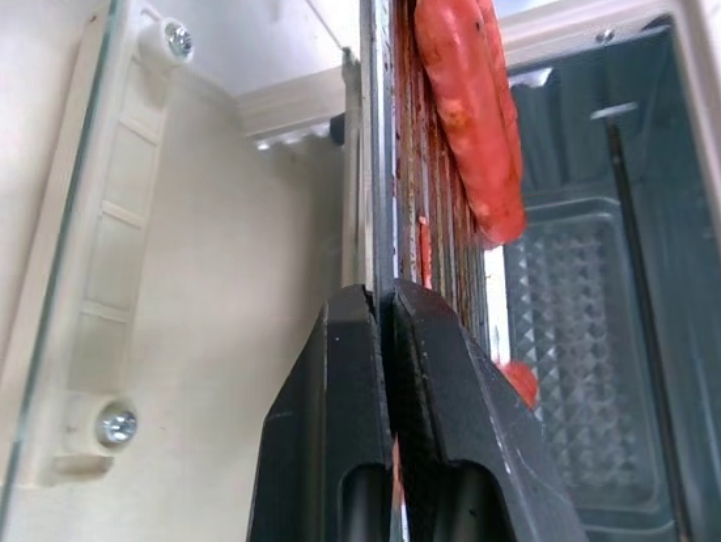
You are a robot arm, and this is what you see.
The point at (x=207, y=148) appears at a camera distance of 23.0cm.
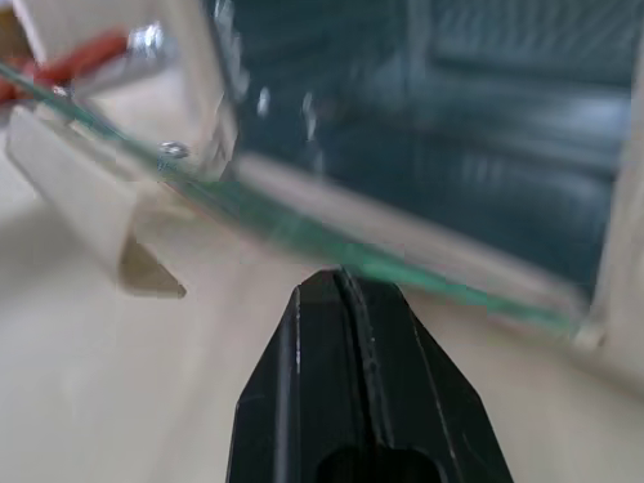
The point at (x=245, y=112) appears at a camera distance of 34.4cm.
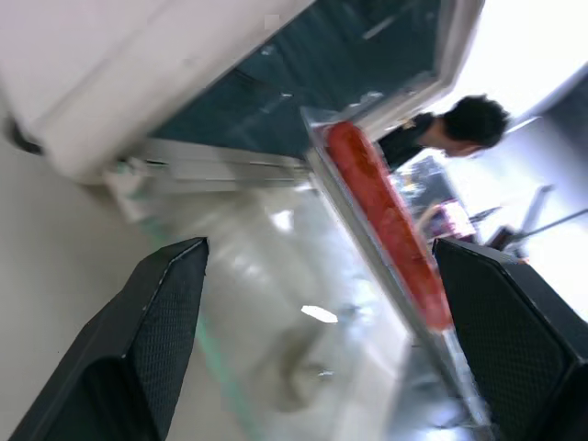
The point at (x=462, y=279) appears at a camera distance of 8.5cm.
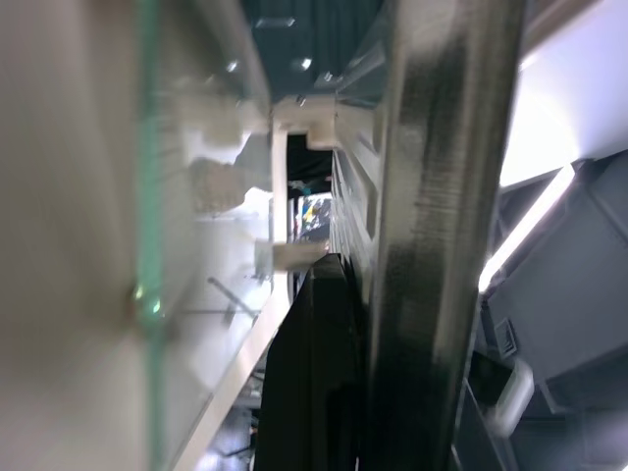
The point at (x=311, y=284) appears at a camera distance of 7.6cm.
